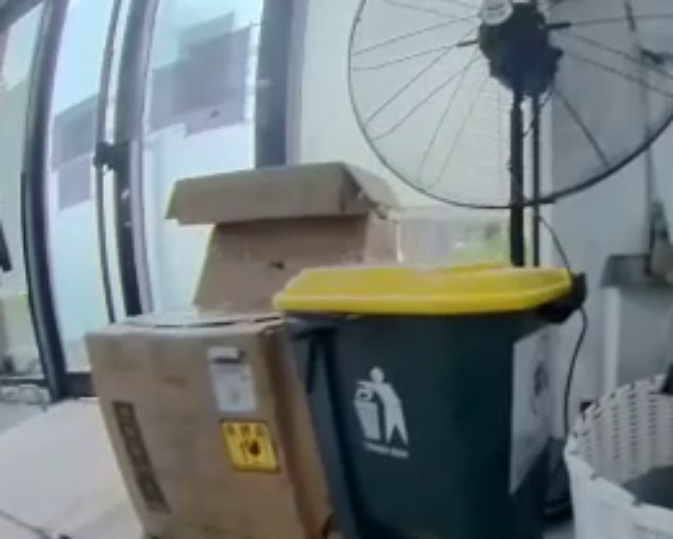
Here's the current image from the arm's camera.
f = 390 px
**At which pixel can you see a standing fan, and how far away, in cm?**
(532,32), 70.9 centimeters

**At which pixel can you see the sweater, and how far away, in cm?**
no sweater in this image

